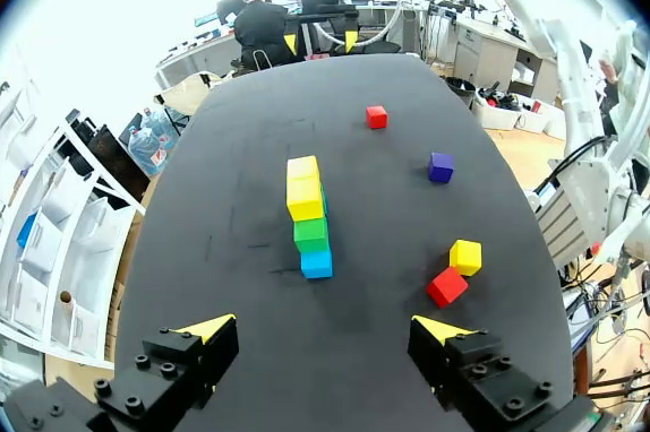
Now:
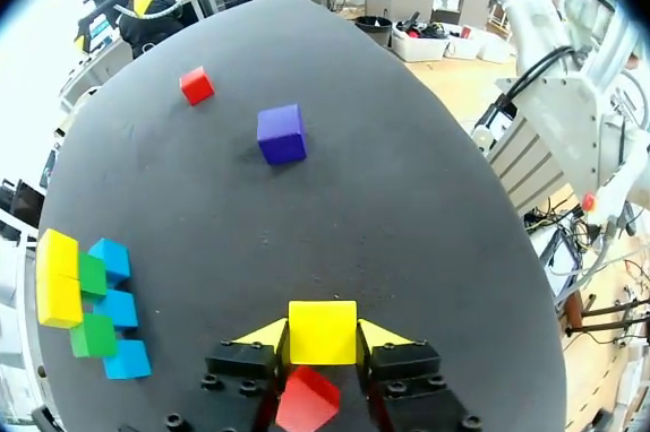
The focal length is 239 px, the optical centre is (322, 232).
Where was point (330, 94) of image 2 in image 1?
[457, 152]
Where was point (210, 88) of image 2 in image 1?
[386, 121]
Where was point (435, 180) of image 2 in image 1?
[505, 208]
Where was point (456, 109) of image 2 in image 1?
[521, 178]
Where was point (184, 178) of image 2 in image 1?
[375, 171]
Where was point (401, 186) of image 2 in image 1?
[490, 207]
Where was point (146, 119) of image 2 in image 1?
[326, 122]
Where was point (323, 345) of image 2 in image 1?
[463, 256]
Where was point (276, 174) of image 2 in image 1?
[433, 187]
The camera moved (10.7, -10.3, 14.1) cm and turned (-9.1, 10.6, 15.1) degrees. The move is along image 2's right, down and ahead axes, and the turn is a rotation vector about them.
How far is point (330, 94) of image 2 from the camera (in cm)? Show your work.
Same point in image 1: (457, 152)
Lens distortion: too large to triangulate
Depth ≈ 19.8 cm
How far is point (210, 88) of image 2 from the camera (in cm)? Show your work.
Same point in image 1: (386, 121)
Lens distortion: too large to triangulate
Depth ≈ 20.8 cm
